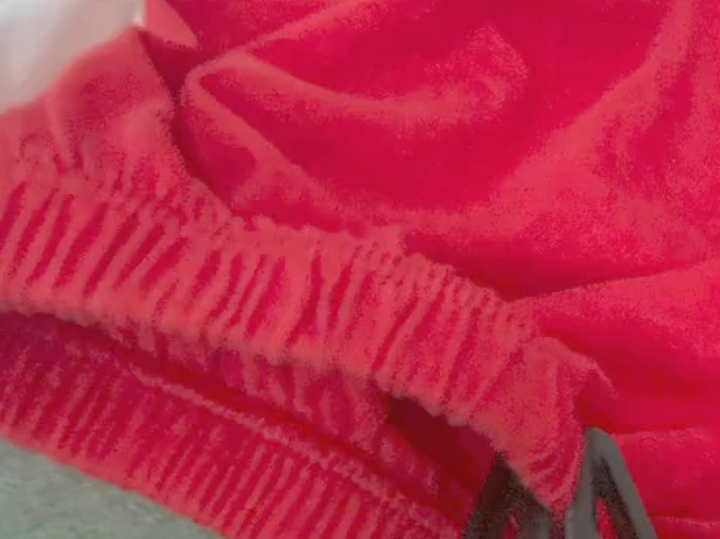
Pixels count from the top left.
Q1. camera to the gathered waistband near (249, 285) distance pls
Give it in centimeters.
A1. Maybe 11.4 centimetres.

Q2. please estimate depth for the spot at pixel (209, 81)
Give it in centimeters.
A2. Looks like 13.9 centimetres.

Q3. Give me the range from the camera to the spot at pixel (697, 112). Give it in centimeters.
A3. That's 15.7 centimetres.

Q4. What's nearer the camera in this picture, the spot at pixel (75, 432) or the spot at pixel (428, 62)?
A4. Going with the spot at pixel (75, 432).

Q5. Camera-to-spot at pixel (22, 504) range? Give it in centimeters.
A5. Maybe 11.8 centimetres.

